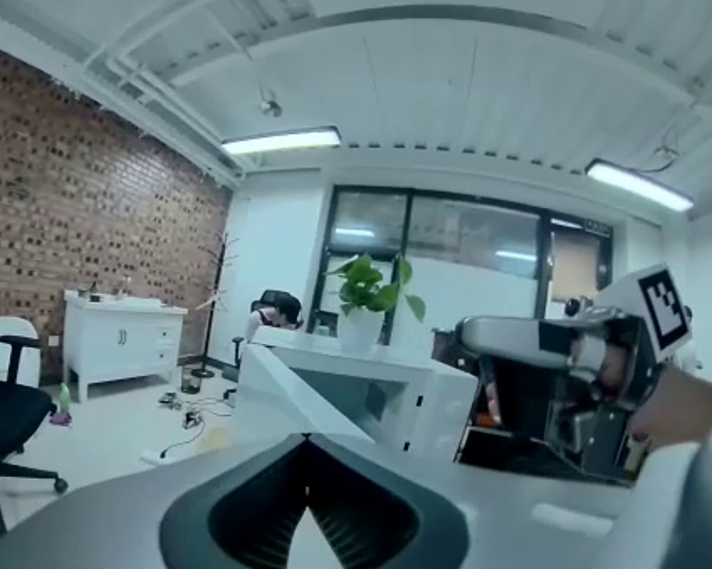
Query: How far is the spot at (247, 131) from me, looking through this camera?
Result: 2.617 m
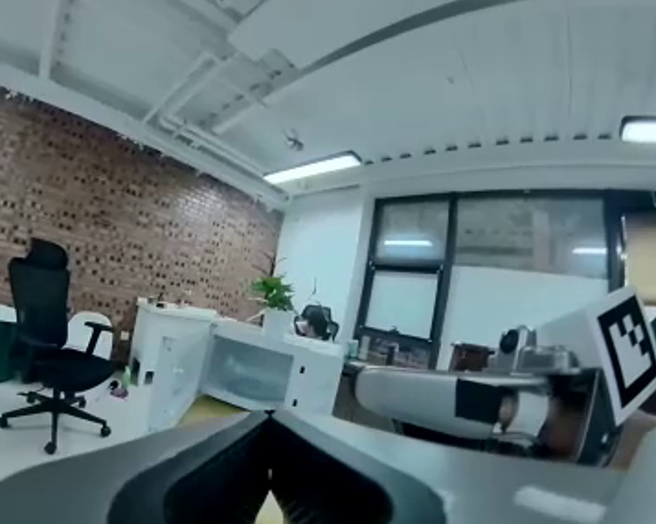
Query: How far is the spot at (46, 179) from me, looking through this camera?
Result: 1.736 m
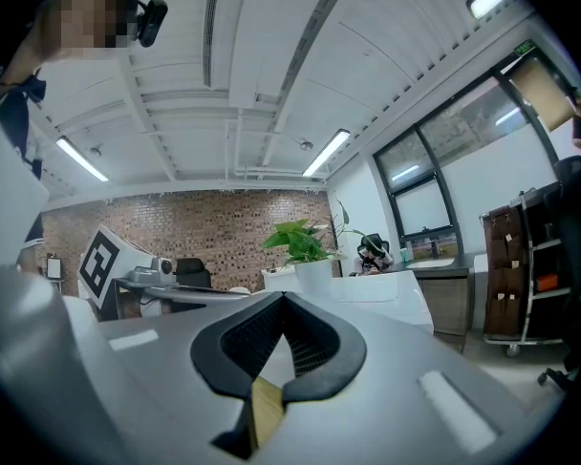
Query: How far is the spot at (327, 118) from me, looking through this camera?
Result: 1.832 m
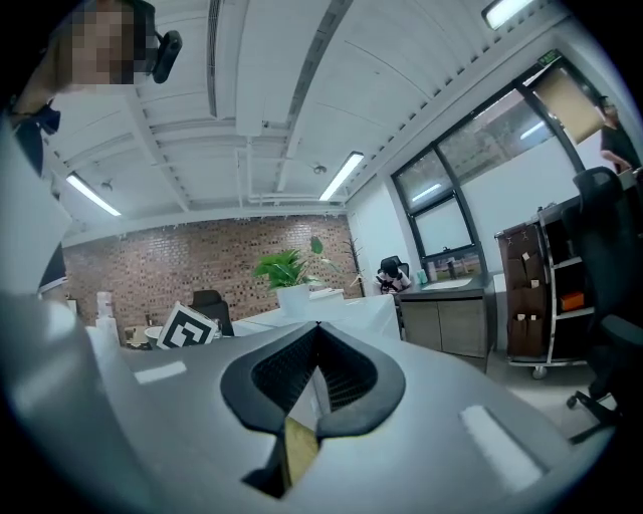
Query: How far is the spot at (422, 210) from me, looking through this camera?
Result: 2.203 m
